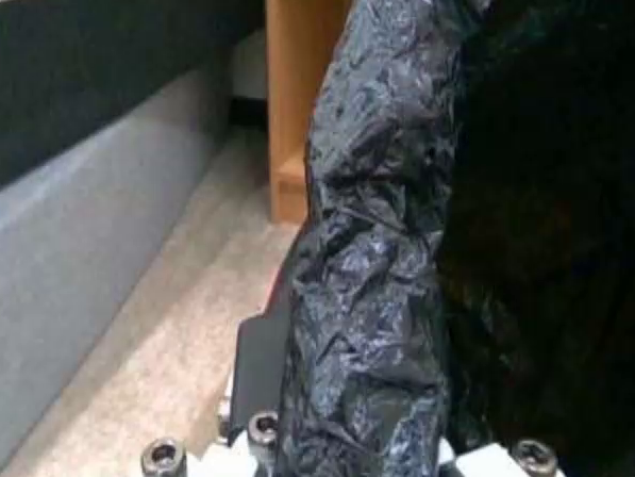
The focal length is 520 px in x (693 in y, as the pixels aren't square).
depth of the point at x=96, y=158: 22.0 in.
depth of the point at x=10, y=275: 17.4 in.
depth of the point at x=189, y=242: 30.3 in.
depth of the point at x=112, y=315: 24.4 in.
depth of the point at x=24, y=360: 18.4 in.
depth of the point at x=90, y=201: 21.8 in.
